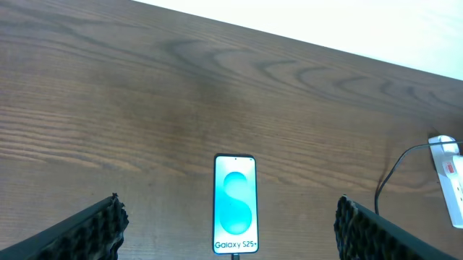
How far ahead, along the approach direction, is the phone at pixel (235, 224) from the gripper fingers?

around 208 millimeters

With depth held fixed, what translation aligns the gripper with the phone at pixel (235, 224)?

right by 4 millimeters, then down by 237 millimeters

